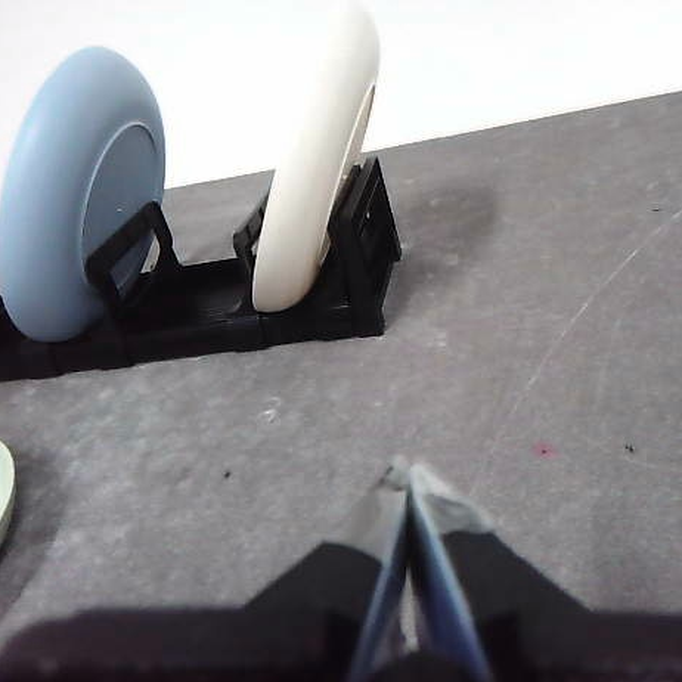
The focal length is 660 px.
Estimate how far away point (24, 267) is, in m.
0.375
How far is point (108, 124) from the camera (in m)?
0.399
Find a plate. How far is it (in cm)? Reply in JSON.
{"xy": [89, 154], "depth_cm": 38.6}
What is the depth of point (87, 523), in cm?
32.9
